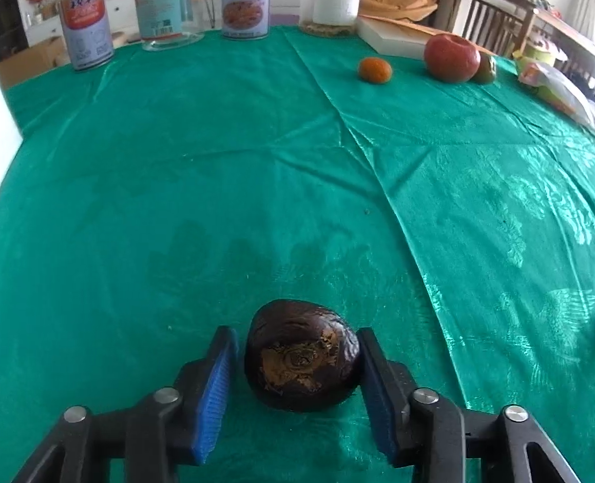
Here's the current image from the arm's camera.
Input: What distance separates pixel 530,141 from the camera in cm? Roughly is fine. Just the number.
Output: 26
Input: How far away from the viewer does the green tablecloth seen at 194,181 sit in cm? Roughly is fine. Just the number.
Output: 18
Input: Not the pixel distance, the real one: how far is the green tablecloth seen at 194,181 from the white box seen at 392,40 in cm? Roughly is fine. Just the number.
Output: 32
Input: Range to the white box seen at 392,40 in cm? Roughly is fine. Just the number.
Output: 33
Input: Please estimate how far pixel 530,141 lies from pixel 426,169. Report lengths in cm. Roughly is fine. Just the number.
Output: 18
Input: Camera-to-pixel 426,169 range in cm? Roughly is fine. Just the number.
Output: 20
